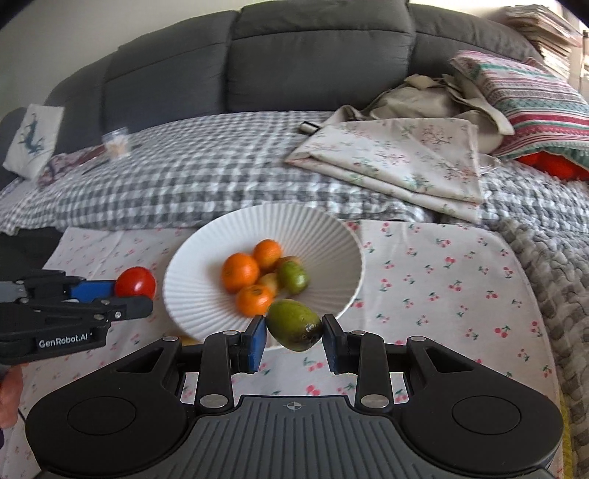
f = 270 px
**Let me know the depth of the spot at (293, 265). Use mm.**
281 mm.

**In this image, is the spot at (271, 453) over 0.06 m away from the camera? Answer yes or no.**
No.

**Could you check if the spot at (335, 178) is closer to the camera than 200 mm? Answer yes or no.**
No.

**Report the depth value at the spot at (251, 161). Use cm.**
44.5 cm.

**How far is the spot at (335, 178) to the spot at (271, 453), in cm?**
38.8 cm.

